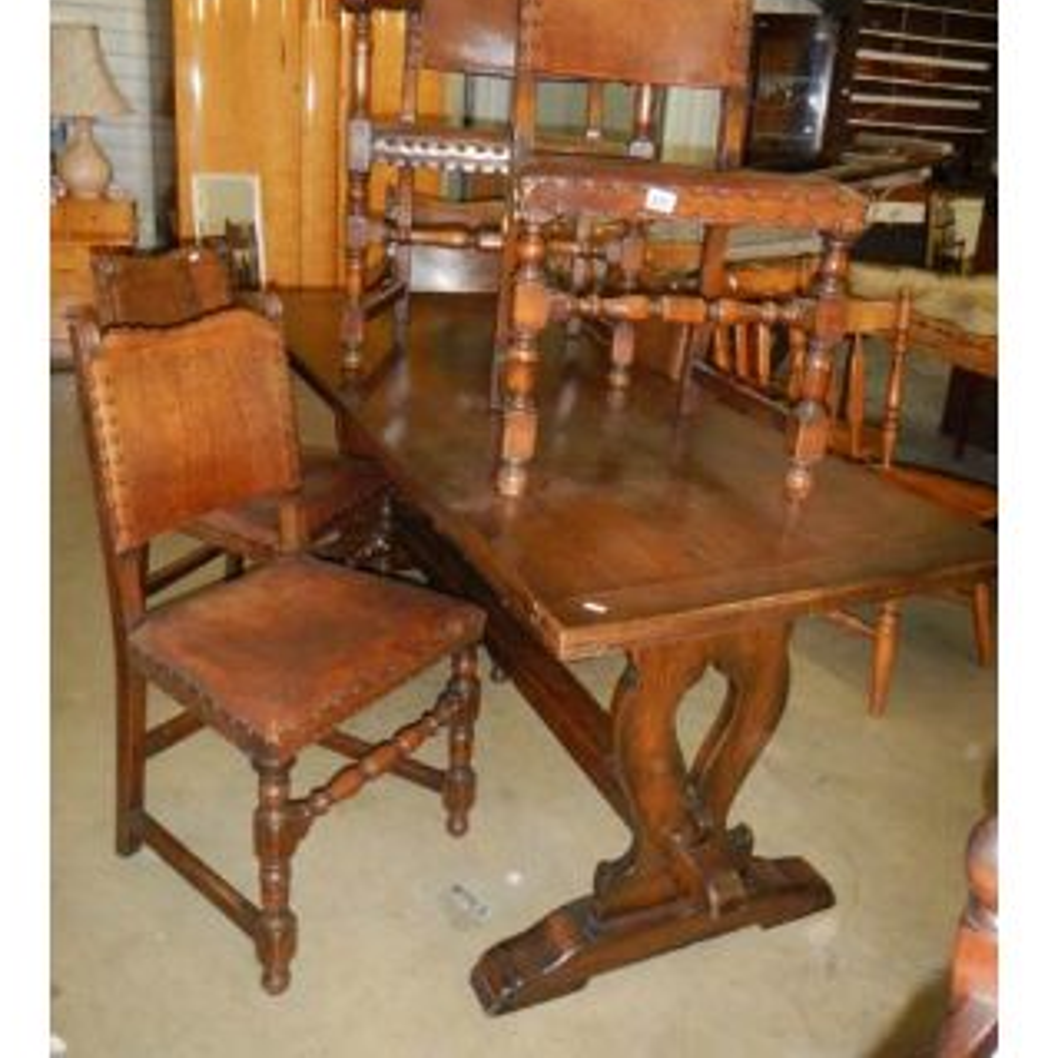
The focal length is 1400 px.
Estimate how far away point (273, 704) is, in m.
1.89
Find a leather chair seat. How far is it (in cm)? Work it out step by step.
Pixel: (296, 648)
Edge pixels: (140, 668), (482, 625)
Span in pixels = √((482 - 140)² + (668 - 625)²) = 345 px
True span ≈ 49.8 cm
Distance = focal length × true span / span in pixels = 1400 × 49.8 / 345 = 202.1 cm
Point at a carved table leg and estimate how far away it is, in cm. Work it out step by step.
Pixel: (668, 830)
Edge pixels: (505, 1013), (781, 635)
Span in pixels = √((781 - 505)² + (1013 - 635)²) = 468 px
True span ≈ 68.2 cm
Distance = focal length × true span / span in pixels = 1400 × 68.2 / 468 = 204.0 cm
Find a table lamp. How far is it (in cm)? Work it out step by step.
Pixel: (81, 104)
Edge pixels: (74, 24), (87, 197)
Span in pixels = √((87 - 74)² + (197 - 24)²) = 173 px
True span ≈ 55.4 cm
Distance = focal length × true span / span in pixels = 1400 × 55.4 / 173 = 448.3 cm
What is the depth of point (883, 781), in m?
2.57
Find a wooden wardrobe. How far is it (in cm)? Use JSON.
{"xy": [273, 61], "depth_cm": 463.1}
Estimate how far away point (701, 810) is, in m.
2.07
